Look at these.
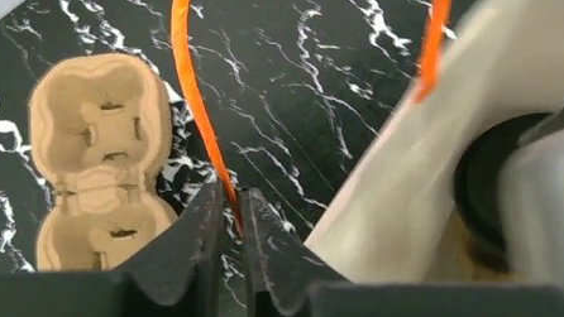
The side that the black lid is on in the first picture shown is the right.
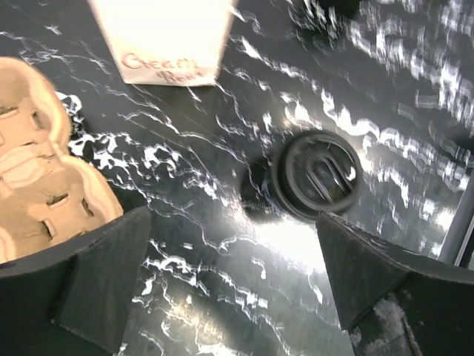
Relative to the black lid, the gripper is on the left.
